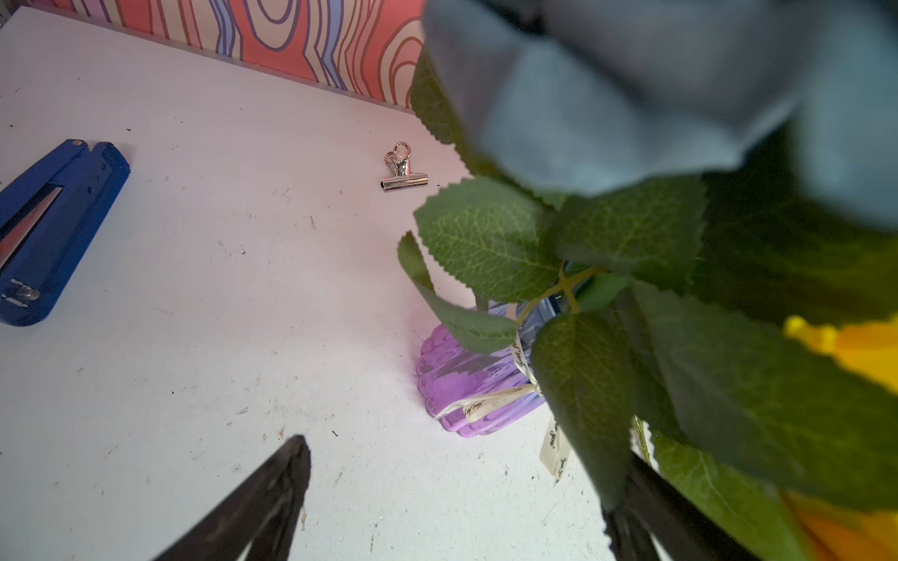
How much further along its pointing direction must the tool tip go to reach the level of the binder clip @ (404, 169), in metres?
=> 0.373 m
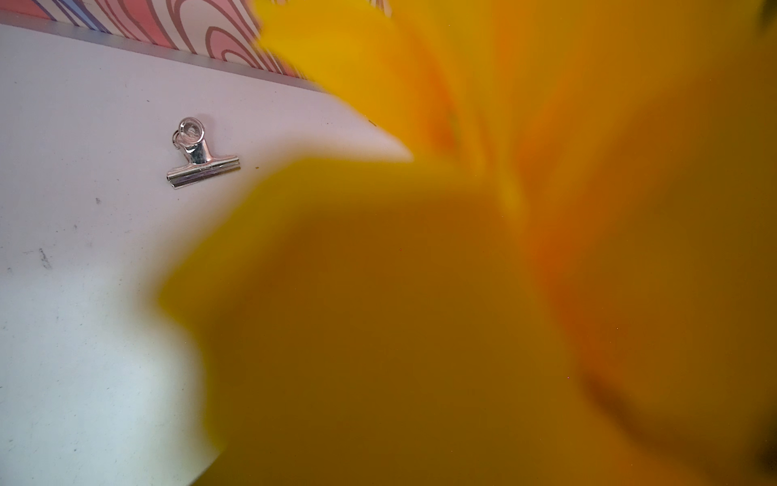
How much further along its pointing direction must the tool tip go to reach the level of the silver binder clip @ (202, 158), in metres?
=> 0.220 m
